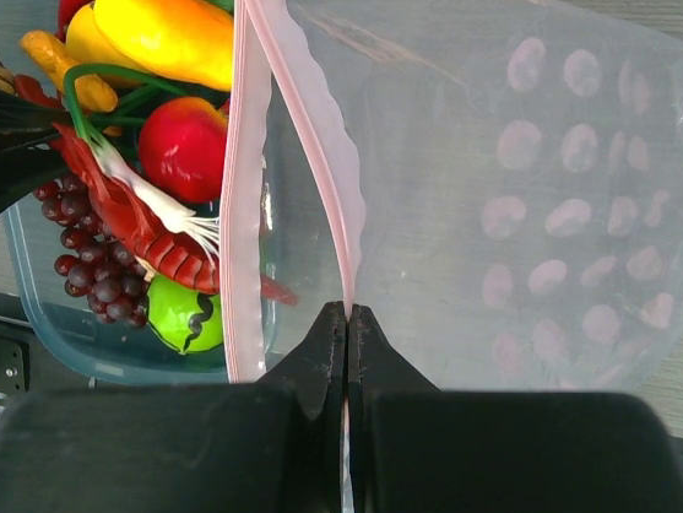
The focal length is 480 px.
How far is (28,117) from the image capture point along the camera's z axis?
0.332 meters

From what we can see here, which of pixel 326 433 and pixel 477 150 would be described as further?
pixel 477 150

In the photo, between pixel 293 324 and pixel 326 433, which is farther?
pixel 293 324

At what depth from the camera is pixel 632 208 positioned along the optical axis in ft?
1.127

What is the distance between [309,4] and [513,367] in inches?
12.97

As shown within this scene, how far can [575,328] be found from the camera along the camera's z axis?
373mm

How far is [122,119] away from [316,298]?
20.7 centimetres

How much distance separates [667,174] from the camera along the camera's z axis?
0.333m

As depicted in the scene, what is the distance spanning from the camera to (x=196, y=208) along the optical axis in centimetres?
35.9

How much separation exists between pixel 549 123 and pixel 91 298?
406 millimetres

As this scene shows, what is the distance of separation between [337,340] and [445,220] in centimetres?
29.0

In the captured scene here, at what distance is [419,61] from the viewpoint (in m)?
0.361

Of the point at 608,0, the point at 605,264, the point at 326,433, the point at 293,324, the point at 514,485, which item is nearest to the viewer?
the point at 514,485

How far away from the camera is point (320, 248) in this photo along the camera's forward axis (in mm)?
408

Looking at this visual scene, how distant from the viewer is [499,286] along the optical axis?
1.250 ft

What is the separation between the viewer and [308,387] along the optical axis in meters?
0.080

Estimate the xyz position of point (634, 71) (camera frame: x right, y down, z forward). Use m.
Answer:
(0.206, -0.130, 0.326)

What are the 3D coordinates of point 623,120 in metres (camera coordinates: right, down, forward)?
(0.203, -0.097, 0.335)

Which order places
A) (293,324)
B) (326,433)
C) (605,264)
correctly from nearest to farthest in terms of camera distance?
(326,433), (605,264), (293,324)

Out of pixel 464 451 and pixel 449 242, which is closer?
pixel 464 451

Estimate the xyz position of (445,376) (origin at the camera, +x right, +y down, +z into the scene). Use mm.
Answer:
(88, 101, 404)

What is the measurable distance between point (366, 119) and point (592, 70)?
167 millimetres

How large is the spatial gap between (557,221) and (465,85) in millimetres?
125
